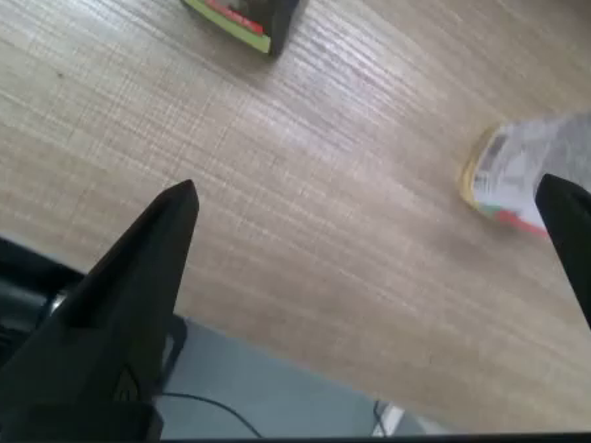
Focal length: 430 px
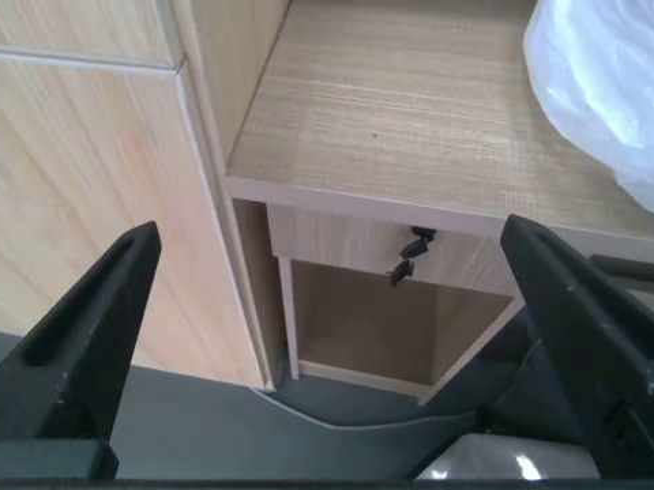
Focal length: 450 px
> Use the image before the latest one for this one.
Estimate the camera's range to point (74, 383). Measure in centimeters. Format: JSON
{"estimate_cm": 6.6}
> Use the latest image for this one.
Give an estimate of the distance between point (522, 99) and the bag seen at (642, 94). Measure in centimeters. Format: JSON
{"estimate_cm": 11.8}
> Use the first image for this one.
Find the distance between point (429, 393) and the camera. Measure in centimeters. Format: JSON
{"estimate_cm": 29.5}
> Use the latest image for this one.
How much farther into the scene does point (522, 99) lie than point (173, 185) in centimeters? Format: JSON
{"estimate_cm": 7.0}
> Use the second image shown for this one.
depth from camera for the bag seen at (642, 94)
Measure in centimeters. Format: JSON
{"estimate_cm": 32.6}
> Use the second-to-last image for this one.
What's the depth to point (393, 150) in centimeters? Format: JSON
{"estimate_cm": 26.4}
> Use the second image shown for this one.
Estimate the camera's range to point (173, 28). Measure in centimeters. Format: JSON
{"estimate_cm": 25.3}
